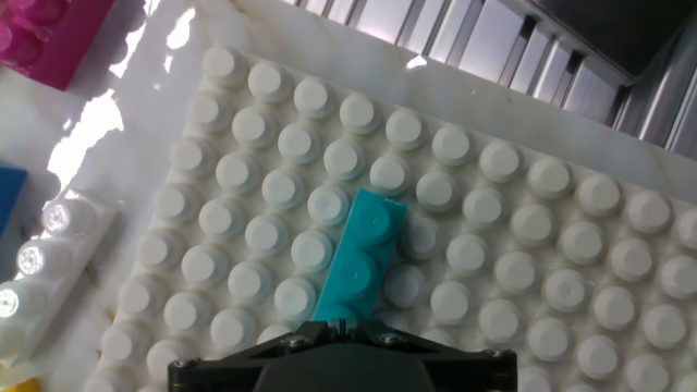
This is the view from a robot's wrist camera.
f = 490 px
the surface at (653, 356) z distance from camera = 30.5 cm.
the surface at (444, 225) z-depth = 32.0 cm.
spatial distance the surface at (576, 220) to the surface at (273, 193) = 19.4 cm.
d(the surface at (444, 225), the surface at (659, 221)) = 12.9 cm.
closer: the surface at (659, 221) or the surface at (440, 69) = The surface at (659, 221).
